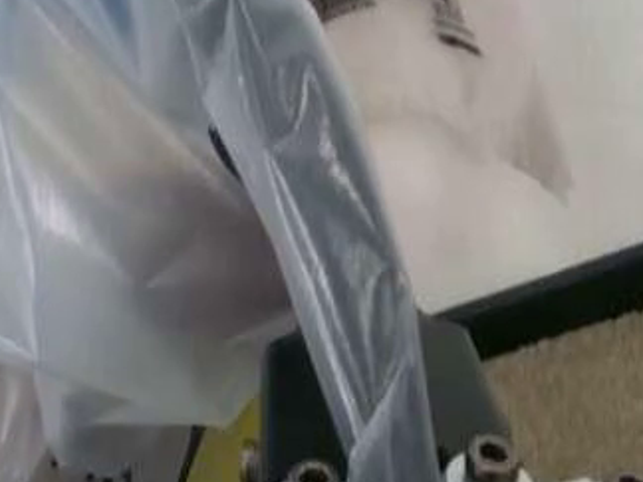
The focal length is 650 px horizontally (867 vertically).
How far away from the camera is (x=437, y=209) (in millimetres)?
508

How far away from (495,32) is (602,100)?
185 mm

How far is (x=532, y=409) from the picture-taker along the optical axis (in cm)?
53.0

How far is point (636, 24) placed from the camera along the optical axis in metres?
0.424

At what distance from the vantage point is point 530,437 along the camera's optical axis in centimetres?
51.7

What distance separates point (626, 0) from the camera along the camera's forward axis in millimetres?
417

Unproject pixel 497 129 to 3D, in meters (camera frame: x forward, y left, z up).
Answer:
(0.347, -0.091, 0.043)

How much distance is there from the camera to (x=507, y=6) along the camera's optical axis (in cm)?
28.5

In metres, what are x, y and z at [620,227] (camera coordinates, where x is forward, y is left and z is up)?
(0.504, -0.224, 0.007)

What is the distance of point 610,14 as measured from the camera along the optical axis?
0.423m

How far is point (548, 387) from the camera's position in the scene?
0.533 meters

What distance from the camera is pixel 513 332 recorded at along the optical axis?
55.9 centimetres

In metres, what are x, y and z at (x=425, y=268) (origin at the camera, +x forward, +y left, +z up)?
(0.537, -0.084, -0.018)
